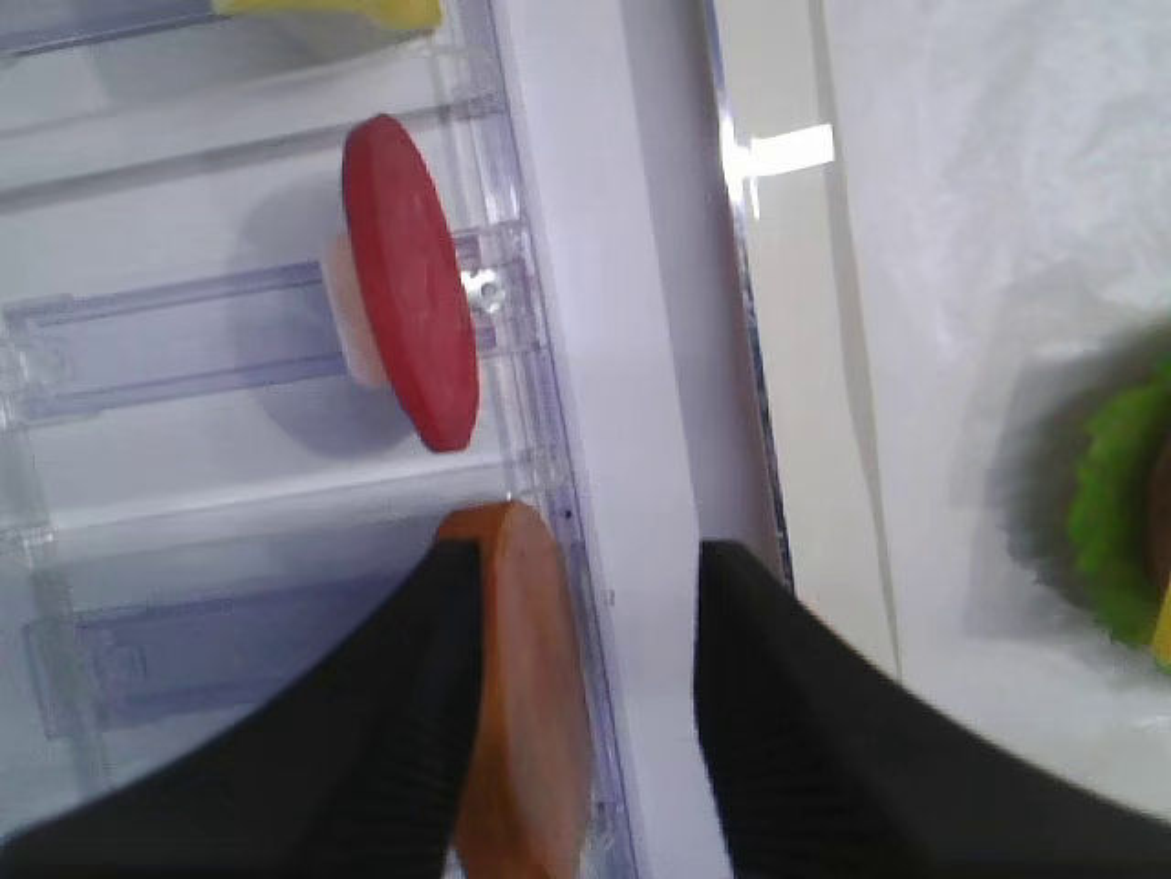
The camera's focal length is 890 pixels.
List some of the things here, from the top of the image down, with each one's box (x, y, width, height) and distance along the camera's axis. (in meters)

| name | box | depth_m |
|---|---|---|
| clear plastic tray | [0, 0, 633, 875] | 0.284 |
| red tomato slice | [342, 115, 137, 337] | 0.204 |
| green lettuce | [1067, 363, 104, 283] | 0.242 |
| brown patty | [437, 502, 156, 377] | 0.186 |

